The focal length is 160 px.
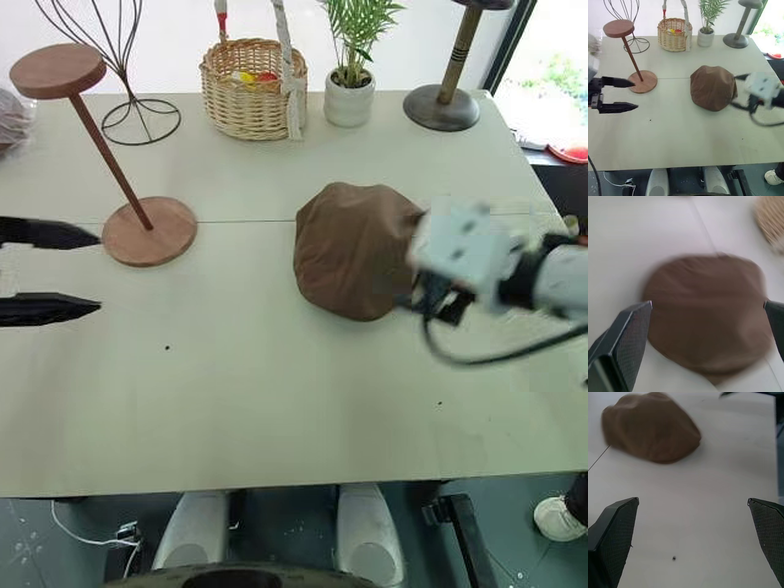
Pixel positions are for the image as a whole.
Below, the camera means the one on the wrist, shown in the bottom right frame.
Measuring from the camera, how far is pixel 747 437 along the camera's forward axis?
436 mm

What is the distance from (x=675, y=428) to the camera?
1.175ft

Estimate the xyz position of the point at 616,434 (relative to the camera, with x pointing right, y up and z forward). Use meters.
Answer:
(-0.157, 0.126, 0.357)

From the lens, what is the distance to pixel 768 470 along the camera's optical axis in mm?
371

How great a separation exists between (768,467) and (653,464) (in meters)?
0.262

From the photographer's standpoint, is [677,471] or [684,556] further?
[677,471]

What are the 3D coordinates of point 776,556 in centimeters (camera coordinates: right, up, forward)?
(4.2, -3.1, 7.6)

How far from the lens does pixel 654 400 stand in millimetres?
359

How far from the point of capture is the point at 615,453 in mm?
366

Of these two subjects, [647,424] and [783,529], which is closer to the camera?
[783,529]

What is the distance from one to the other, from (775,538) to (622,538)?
72 mm

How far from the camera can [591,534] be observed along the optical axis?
59mm

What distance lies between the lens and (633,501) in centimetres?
9.1

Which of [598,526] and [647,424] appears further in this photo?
[647,424]

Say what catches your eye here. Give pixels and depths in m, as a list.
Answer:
- cap (651, 426): 0.346 m

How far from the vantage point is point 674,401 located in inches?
14.84

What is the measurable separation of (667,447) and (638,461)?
0.241ft

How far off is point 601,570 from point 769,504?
0.081m
